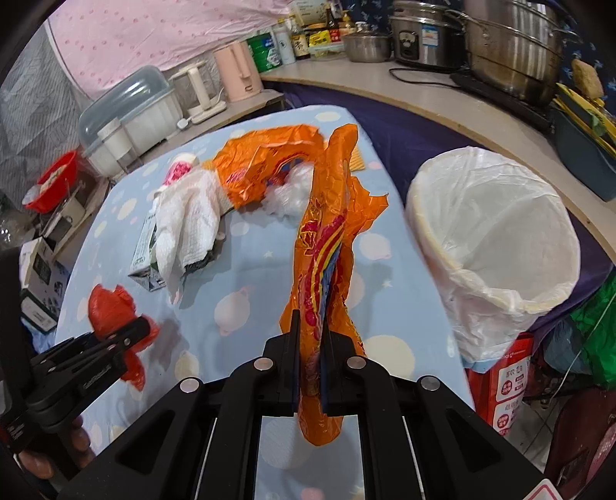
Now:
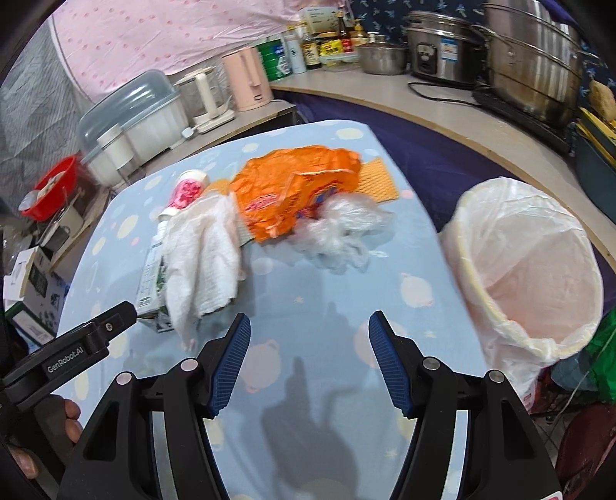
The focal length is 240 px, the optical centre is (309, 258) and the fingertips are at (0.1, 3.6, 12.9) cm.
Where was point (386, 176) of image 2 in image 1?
[353, 150]
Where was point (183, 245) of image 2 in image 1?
[172, 209]
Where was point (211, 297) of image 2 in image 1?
[193, 251]
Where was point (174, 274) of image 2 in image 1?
[163, 231]
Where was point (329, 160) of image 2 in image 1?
[291, 134]
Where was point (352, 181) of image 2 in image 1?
[316, 153]
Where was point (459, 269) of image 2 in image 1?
[416, 225]
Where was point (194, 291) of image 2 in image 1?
[178, 245]
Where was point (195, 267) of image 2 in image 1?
[180, 226]
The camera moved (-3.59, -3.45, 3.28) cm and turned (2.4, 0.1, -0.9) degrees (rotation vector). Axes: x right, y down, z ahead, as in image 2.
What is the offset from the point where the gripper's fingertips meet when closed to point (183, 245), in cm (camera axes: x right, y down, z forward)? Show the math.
Same point in image 1: (172, 209)
Lens distortion: too large to triangulate
Depth by eye ≈ 19.4 cm
Right of the camera ≈ -11.3 cm
Down from the camera ≈ -1.1 cm
From the fingertips = (right, down, depth) − fingertips = (-11.3, -1.1, 19.4) − (0.1, 3.6, 12.9) = (-11.4, -4.7, 6.5) cm
Between the fingers? no
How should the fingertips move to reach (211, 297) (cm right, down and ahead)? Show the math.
Same point in image 1: (193, 251)
Lens distortion: too large to triangulate
Depth by eye ≈ 19.7 cm
Right of the camera ≈ -8.7 cm
Down from the camera ≈ 3.4 cm
From the fingertips = (right, down, depth) − fingertips = (-8.7, 3.4, 19.7) − (0.1, 3.6, 12.9) = (-8.8, -0.2, 6.8) cm
Between the fingers? no
